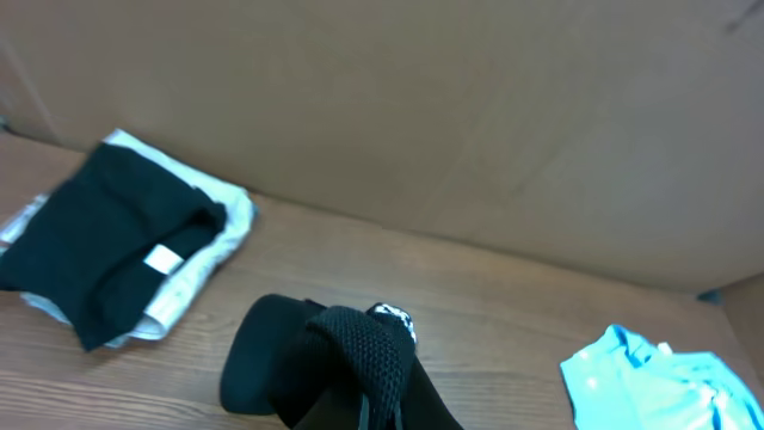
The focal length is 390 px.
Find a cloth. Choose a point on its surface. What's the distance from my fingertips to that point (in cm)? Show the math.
Where the fingertips would meet: pixel (379, 353), depth ≈ 9.5 cm
Cloth: pixel (179, 270), depth ≈ 51.8 cm
Ahead = object depth - fingertip depth = 51.8 - 9.5 = 42.3 cm
Right of the fingertips ≈ -27.3 cm
Down from the fingertips ≈ 3.9 cm
Straight-line distance = √(ahead² + right² + down²) = √(42.3² + (-27.3)² + 3.9²) = 50.5 cm
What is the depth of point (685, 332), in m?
0.873
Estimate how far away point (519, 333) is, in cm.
74.1
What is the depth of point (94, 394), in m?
0.497
